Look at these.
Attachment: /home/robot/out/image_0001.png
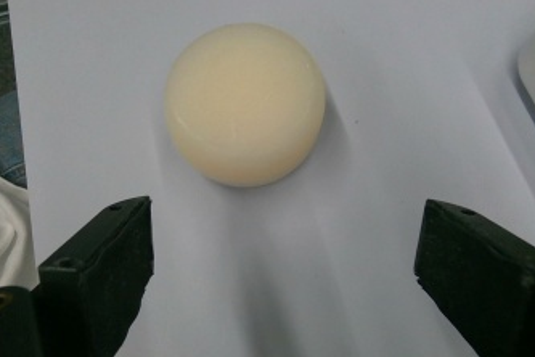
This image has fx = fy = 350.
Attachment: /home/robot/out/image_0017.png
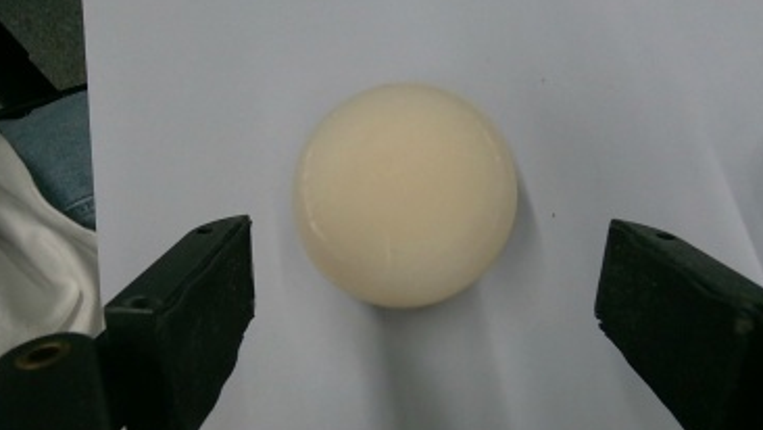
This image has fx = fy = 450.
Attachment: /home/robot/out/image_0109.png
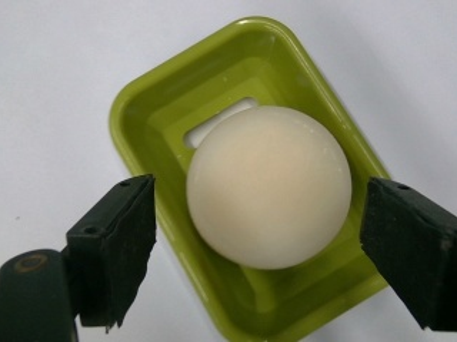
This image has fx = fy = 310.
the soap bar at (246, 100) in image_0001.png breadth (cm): 6.2
